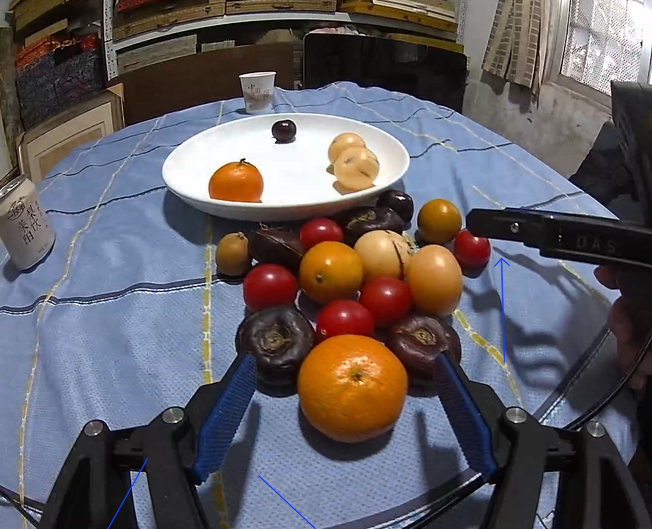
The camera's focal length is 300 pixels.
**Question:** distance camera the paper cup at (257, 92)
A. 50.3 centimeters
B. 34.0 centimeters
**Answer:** A

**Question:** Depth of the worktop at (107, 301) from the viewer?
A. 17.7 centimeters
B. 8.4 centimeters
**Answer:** A

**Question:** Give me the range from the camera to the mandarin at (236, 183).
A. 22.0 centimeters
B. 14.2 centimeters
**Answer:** A

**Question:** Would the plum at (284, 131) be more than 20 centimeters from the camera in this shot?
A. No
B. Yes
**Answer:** B

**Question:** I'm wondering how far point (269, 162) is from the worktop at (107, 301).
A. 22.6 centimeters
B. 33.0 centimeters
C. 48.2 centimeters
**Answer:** A

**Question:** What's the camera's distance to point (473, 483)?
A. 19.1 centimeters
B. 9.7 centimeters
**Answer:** B

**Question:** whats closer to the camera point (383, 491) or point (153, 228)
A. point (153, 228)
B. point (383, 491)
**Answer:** B

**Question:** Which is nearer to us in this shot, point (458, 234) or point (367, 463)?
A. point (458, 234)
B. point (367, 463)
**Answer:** B

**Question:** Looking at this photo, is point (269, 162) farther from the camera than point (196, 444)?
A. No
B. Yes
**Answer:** B

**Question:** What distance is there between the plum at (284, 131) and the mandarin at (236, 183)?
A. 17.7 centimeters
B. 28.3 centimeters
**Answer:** A

